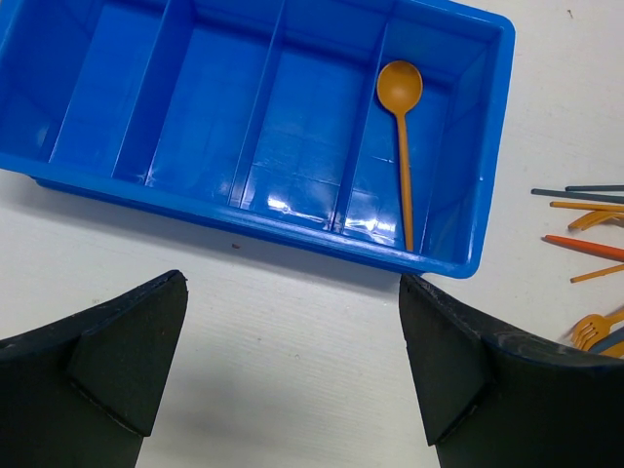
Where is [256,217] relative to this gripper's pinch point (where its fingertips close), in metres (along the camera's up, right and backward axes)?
(0.029, -0.024, -0.091)

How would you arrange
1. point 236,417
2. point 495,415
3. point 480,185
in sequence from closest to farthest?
point 495,415, point 480,185, point 236,417

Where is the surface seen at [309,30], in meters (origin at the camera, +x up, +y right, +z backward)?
(0.176, 0.004, -0.324)

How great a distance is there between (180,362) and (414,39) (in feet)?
1.053

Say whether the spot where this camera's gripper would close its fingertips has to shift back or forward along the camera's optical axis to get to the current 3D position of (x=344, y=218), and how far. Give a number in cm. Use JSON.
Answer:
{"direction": "forward", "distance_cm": 14.6}

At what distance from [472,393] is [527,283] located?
1.001ft

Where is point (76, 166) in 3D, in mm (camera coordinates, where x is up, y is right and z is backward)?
(59, -188, -313)

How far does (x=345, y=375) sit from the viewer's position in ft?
1.032

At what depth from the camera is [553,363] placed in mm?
60

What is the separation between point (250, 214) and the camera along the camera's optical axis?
0.792ft

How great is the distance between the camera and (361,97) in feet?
1.111

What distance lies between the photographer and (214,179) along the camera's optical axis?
1.057 feet

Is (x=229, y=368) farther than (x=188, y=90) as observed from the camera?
No

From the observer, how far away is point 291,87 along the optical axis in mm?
340

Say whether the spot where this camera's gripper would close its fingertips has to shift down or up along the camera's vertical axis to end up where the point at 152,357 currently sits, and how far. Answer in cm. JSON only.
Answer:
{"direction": "down", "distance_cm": 2.0}

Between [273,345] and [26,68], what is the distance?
27.0 cm

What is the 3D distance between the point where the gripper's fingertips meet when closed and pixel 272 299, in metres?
0.173

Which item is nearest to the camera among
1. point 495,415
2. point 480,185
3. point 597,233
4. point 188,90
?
point 495,415

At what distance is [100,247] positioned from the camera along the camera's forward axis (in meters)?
0.310

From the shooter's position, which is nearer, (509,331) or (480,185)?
(509,331)

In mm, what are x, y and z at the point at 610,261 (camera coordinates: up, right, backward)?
(-22, 284, -350)

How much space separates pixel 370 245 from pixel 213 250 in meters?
0.139

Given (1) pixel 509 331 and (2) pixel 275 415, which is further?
(2) pixel 275 415

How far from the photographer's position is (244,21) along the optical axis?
1.083 feet

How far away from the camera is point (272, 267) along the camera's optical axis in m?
0.321

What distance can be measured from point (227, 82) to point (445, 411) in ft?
1.036

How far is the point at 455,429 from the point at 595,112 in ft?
1.343
